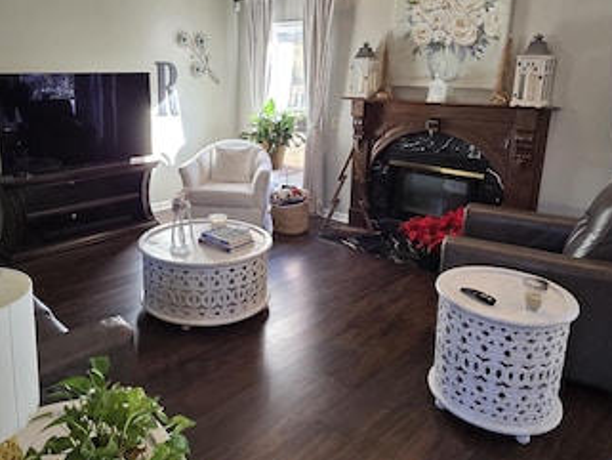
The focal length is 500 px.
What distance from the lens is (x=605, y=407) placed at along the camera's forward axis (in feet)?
8.56

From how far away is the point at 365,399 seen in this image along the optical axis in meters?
2.54

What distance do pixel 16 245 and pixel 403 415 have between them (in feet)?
10.5

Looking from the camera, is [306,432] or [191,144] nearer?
[306,432]

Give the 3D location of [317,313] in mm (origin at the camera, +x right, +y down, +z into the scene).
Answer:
(52, 517, 3307)

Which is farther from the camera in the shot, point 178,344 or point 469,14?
point 469,14

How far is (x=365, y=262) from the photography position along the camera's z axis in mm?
4168

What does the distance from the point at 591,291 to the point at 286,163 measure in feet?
11.8

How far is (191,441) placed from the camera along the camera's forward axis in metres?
2.18

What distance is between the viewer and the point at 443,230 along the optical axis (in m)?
4.04

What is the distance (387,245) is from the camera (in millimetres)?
4475

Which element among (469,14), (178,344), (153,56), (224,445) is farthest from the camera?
(153,56)

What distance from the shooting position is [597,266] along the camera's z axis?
2.53 meters

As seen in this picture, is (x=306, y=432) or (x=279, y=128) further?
(x=279, y=128)

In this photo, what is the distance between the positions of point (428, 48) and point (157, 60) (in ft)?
8.79

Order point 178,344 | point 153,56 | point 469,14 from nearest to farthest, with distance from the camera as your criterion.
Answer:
1. point 178,344
2. point 469,14
3. point 153,56

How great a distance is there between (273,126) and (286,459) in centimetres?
347

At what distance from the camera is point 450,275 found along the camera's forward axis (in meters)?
2.54

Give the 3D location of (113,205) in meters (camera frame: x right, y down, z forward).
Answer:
(-1.83, -0.25, 4.58)

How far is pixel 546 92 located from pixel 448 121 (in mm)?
714

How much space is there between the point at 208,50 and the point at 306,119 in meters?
1.41

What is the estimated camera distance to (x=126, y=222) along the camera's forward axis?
4.69 m

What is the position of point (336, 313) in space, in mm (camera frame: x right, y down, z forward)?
(173, 517, 3321)
